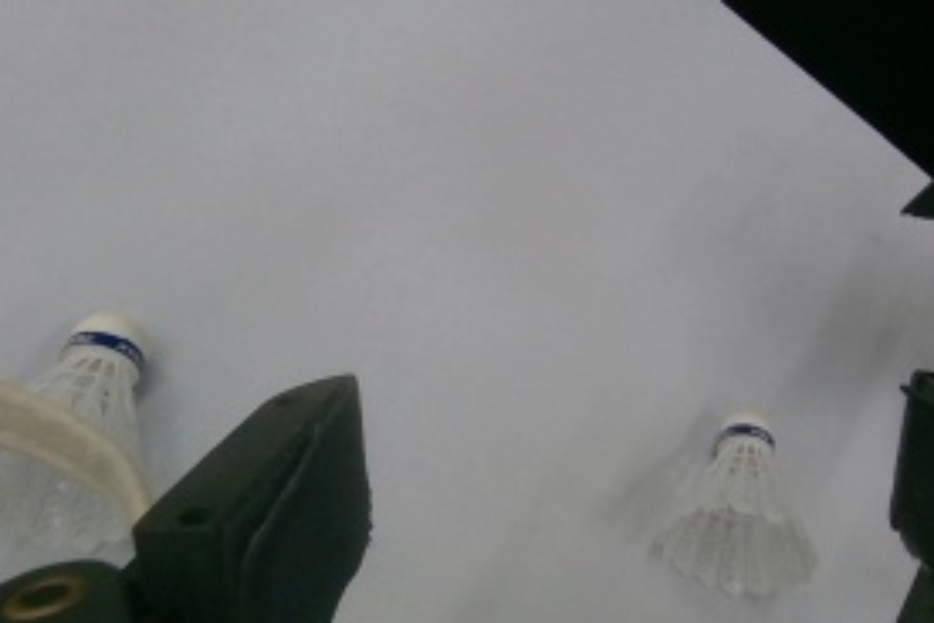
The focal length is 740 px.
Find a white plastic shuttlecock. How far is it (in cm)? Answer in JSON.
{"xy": [736, 543], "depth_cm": 33.5}
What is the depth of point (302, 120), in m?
0.349
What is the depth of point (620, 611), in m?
0.309
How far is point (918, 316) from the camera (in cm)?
43.2
